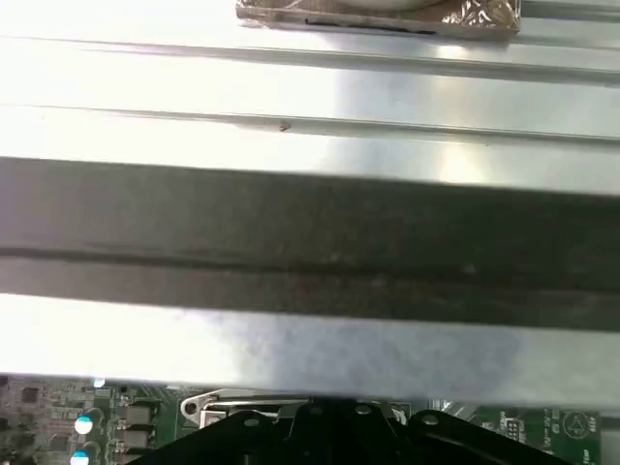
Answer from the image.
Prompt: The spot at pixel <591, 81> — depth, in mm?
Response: 217

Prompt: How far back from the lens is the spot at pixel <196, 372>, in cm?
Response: 15.8

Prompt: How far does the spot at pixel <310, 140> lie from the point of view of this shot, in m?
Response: 0.216

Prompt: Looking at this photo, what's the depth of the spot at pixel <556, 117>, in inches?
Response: 8.5

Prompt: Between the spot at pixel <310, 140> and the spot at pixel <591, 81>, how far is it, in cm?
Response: 16.4

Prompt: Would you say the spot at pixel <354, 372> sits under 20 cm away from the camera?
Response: Yes

